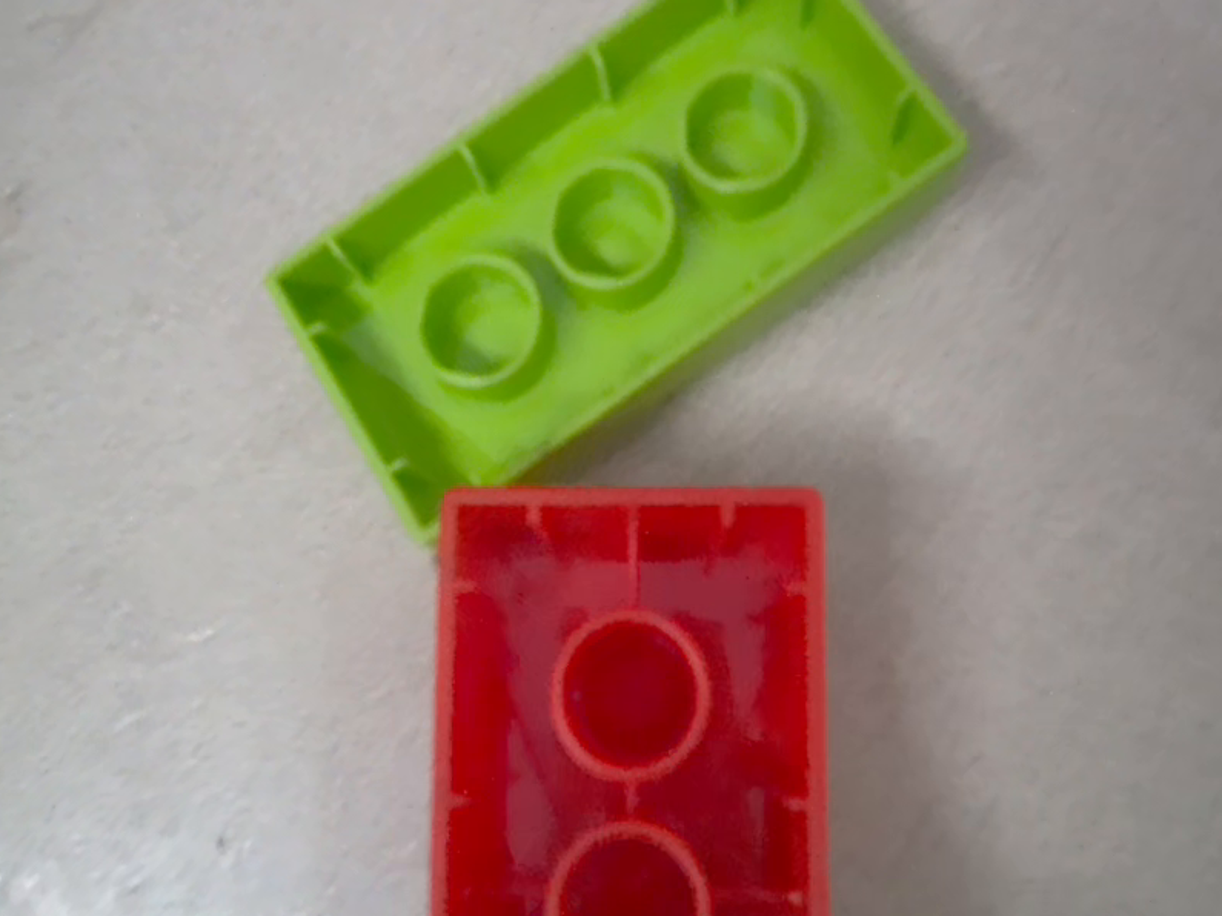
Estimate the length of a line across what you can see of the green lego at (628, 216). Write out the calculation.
Real span ≈ 6.3 cm
Edge pixels: (348, 419), (879, 35)
Span in the image = √((879 - 348)² + (419 - 35)²) = 655 px
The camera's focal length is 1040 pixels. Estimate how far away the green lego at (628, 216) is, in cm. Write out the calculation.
Distance from the camera = focal length × real span / span in the image = 1040 × 6.3 / 655 = 10.0 cm
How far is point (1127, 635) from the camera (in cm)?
10.3
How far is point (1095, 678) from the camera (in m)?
0.103
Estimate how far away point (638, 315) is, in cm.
10.7
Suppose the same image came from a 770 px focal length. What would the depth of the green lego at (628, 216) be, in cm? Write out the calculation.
Distance from the camera = focal length × real span / span in the image = 770 × 6.3 / 655 = 7.4 cm
